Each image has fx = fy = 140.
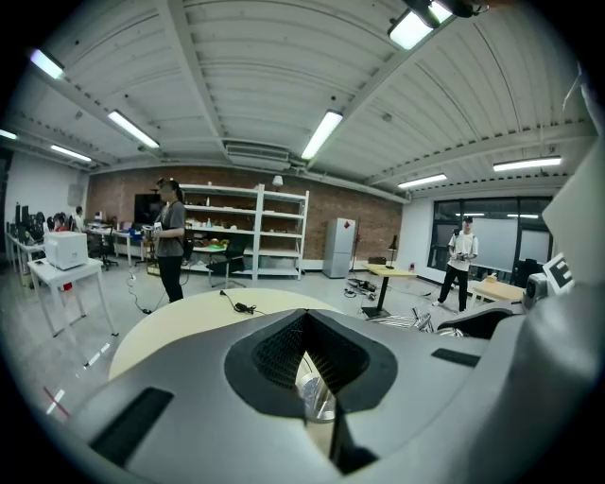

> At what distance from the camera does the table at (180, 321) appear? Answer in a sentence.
The camera sees the table at (180, 321) at a depth of 0.42 m.
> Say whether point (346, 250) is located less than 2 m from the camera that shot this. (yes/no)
No
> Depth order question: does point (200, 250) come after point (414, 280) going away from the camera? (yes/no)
No
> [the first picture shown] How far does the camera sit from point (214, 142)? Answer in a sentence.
Relative to the camera, point (214, 142) sits at a depth of 2.24 m.
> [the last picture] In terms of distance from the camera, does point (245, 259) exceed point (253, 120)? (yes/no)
Yes
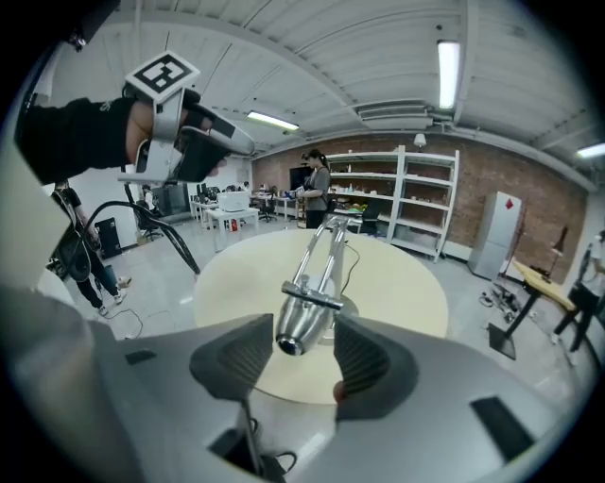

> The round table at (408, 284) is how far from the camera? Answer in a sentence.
From where the picture was taken, the round table at (408, 284) is about 0.44 m away.
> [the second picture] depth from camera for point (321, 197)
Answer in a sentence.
Point (321, 197) is at a depth of 1.77 m.
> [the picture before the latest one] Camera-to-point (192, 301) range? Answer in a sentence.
The estimated depth of point (192, 301) from the camera is 0.58 m.
